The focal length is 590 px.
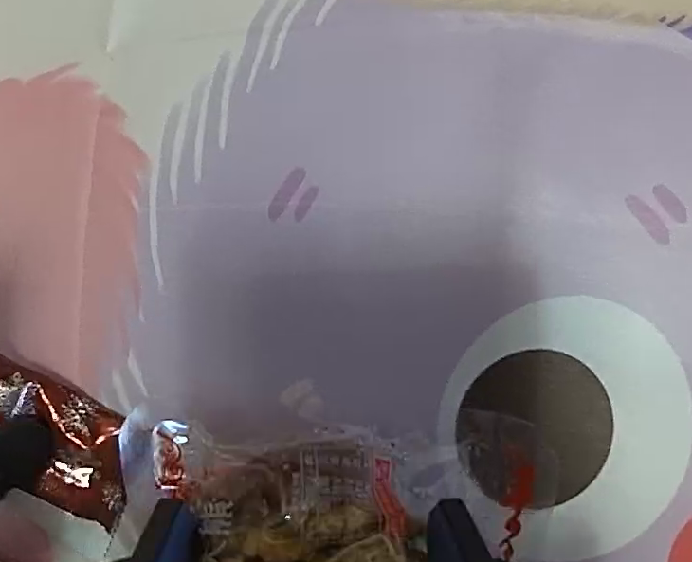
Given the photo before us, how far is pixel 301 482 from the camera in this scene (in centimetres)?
11.4

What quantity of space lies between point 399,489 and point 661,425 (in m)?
0.07

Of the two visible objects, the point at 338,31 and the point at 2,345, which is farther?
the point at 2,345

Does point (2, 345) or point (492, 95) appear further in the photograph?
point (2, 345)

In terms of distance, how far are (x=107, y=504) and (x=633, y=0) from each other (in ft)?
0.69

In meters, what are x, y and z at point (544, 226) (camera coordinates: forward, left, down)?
(0.135, -0.048, -0.014)

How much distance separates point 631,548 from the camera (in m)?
0.12

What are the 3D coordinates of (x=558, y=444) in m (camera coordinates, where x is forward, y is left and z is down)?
(0.131, -0.053, 0.038)

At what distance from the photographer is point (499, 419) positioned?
0.14 metres

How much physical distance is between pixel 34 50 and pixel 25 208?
0.201 ft

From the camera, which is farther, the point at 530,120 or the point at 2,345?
the point at 2,345

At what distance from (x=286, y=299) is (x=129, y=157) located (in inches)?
2.67

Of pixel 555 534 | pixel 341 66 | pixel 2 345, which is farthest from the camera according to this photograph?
pixel 2 345

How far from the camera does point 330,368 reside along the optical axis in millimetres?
147

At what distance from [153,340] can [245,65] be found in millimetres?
84

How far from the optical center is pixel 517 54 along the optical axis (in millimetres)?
139

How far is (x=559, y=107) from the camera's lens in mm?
135

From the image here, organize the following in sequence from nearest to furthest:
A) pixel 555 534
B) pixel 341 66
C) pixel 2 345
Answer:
pixel 555 534
pixel 341 66
pixel 2 345

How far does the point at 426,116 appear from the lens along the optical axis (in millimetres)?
144

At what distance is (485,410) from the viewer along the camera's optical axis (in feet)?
0.45

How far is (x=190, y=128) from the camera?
0.16m

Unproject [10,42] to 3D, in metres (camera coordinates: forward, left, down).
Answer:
(0.184, 0.126, -0.098)

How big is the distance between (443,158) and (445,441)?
0.07 m
